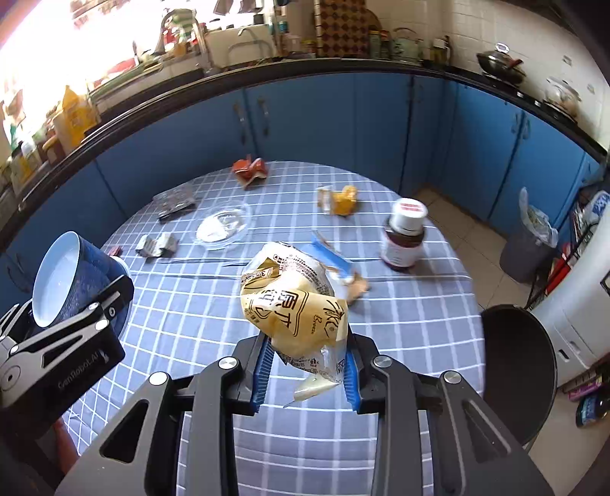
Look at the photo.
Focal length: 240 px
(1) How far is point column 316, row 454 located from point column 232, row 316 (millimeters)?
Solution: 149
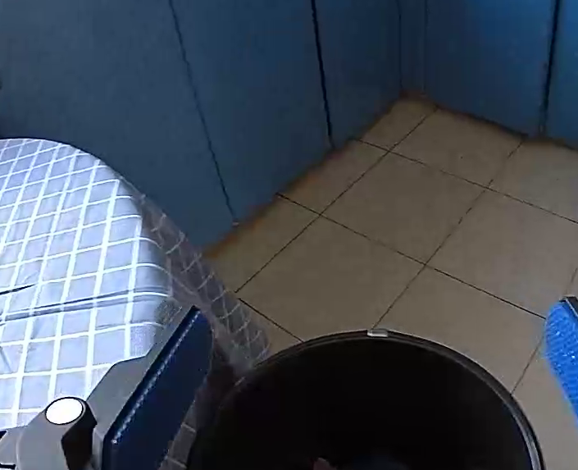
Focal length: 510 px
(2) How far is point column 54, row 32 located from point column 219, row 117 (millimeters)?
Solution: 410
